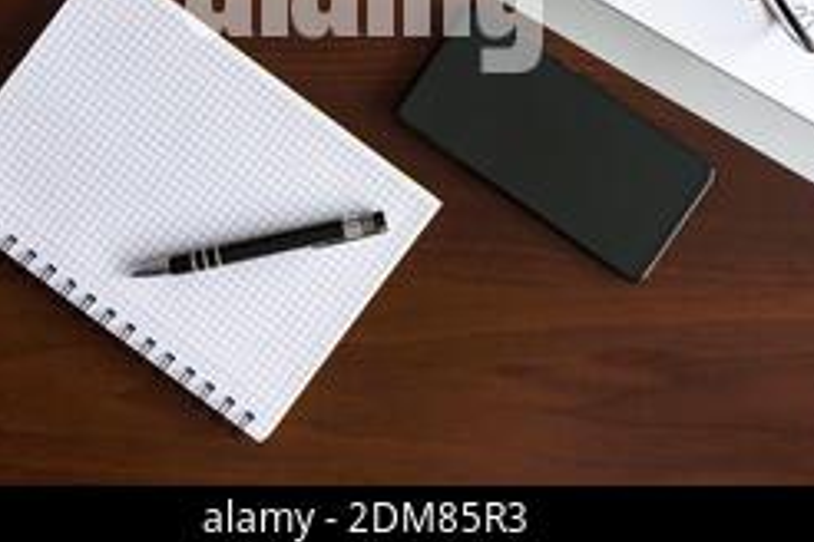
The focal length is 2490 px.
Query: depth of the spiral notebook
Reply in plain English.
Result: Seen from the camera, the spiral notebook lies at a depth of 1.28 m.
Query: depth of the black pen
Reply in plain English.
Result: Seen from the camera, the black pen lies at a depth of 1.26 m.
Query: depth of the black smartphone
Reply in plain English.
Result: Seen from the camera, the black smartphone lies at a depth of 1.28 m.
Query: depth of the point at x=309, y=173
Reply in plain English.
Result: Seen from the camera, the point at x=309, y=173 lies at a depth of 1.27 m.
